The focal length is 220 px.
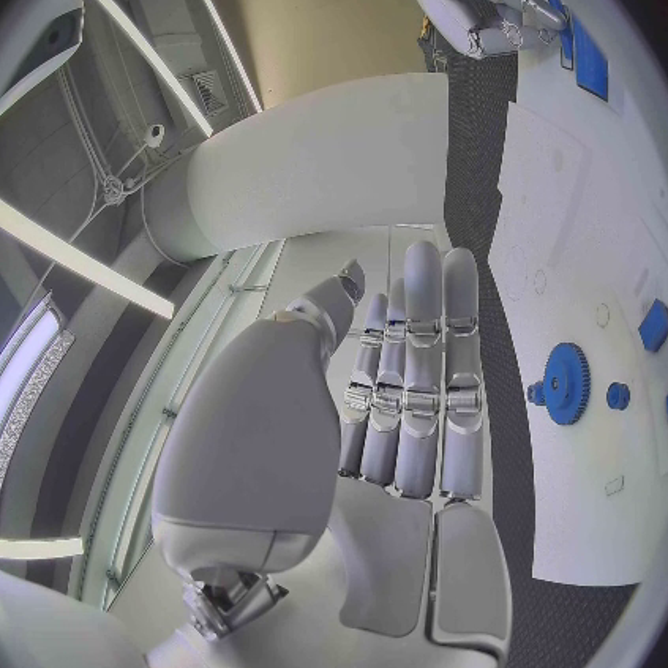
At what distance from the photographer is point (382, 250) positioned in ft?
5.237

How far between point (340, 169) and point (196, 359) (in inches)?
60.53

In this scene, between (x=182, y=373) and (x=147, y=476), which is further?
(x=182, y=373)

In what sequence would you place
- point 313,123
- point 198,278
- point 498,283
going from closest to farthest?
point 498,283 → point 313,123 → point 198,278

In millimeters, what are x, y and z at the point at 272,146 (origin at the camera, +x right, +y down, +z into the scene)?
(-309, -798, 947)

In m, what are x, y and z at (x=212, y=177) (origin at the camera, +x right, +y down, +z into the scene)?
(-0.739, -0.795, 1.079)

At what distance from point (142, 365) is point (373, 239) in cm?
186.7

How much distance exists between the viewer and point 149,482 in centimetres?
88.4

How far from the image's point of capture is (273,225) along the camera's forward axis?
1.280 metres

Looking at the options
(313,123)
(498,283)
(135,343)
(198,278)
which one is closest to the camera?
(498,283)

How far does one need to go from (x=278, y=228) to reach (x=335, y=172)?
0.490 metres

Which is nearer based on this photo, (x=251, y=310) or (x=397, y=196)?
(x=397, y=196)

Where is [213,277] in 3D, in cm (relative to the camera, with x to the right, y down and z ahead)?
(-117.4, -46.5, 188.9)

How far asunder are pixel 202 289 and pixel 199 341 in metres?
0.380

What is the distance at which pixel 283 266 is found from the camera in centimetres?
166.3

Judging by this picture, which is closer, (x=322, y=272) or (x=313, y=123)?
(x=313, y=123)

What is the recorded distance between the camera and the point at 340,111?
80.1 cm

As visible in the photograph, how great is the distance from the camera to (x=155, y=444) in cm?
104.3

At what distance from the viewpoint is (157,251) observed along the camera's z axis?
55.86 inches

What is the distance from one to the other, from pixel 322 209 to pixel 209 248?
40.16 inches

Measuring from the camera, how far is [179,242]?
142.3 cm

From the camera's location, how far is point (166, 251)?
1491 millimetres

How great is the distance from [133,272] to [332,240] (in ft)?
5.414
